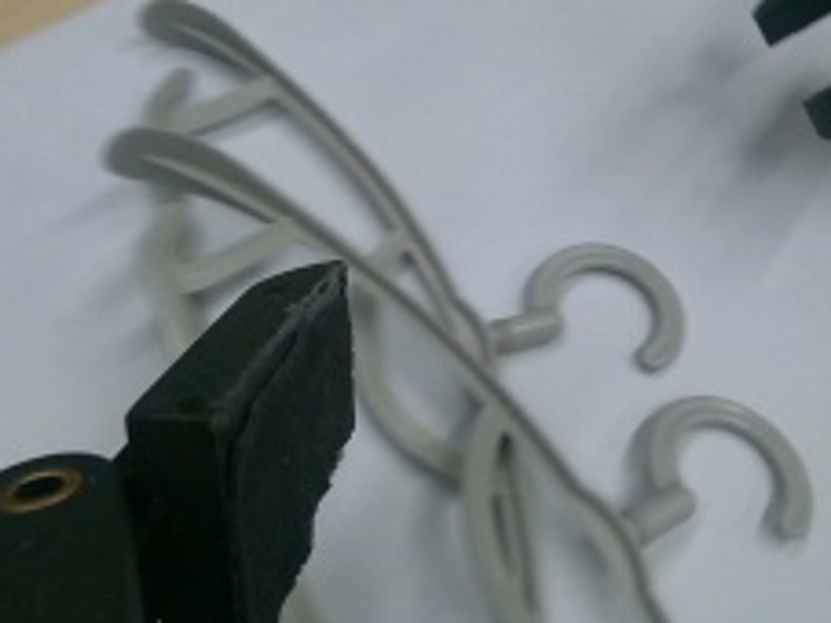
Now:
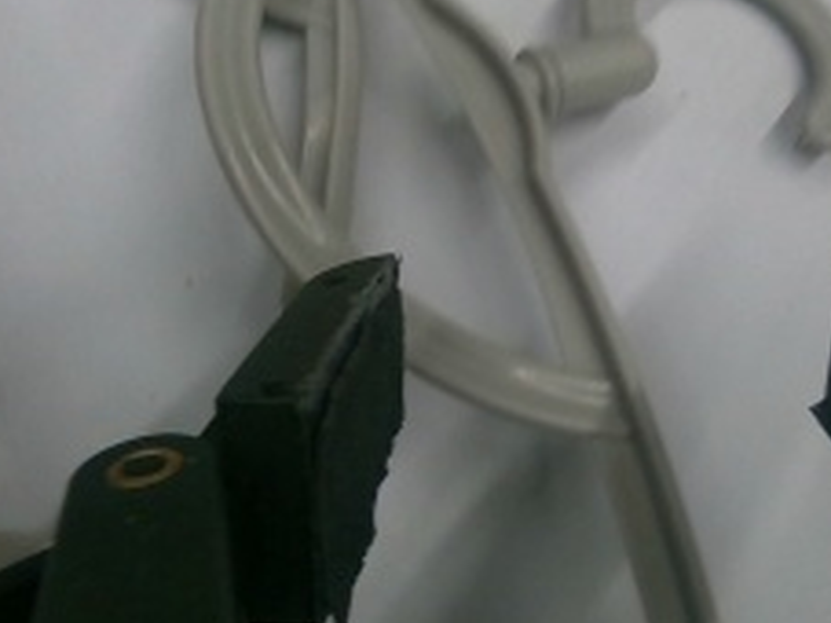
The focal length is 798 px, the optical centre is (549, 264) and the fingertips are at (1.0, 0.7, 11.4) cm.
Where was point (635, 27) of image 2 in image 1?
[679, 477]
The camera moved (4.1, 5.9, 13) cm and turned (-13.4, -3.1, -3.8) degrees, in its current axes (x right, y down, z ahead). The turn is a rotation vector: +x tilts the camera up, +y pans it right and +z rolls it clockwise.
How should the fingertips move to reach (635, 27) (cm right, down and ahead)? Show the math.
In image 1: (679, 477)
Lens distortion: small
Without the rotation = (679, 477) rotated by (13.4, 3.1, 3.8) degrees = (711, 296)
Parallax in y = 296 - 27 = 269 px
Pixels from centre = 296 - 264 = 32 px
Depth = (focal length × move down - pixels from centre × move ahead) / parallax = (798 × 5.9 - 32 × 13) / 269 = (4708.2 - 416) / 269 = 4292.2 / 269 = 16.0 cm
Right of the camera = (x - centre x) × depth / focal length = (635 - 549) × 16.0 / 798 = 1.7 cm
Down from the camera = (y - centre y) × depth / focal length = (27 - 264) × 16.0 / 798 = -4.8 cm
Offset = (right, down, depth) - fingertips = (1.7, -4.8, 16.0) - (1.0, 0.7, 11.4) = (0.7, -5.5, 4.6) cm
Between the fingers? no
